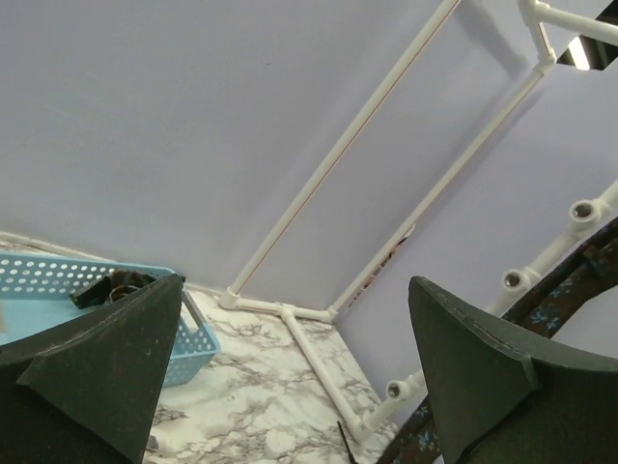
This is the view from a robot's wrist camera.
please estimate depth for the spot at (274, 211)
87.3 centimetres.
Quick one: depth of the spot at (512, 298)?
64.5 centimetres.
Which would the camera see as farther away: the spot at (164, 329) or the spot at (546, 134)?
The spot at (546, 134).
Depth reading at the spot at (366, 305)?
115.5 centimetres.
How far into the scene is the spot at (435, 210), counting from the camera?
107.0 centimetres.
